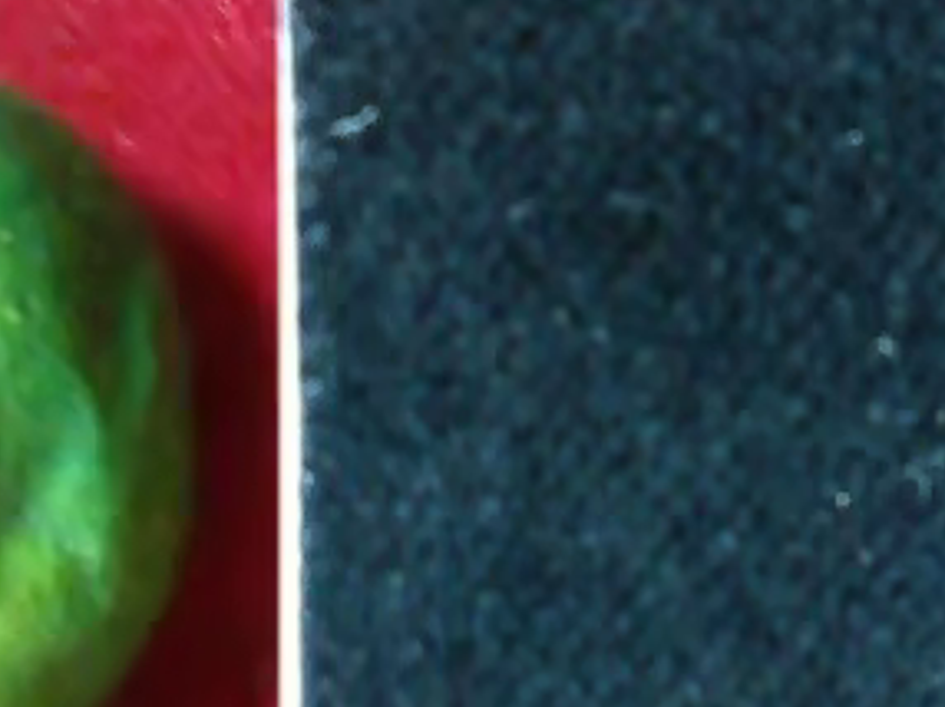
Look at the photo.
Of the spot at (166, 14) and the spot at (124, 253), the spot at (166, 14) is lower.
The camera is eight inches above the table.
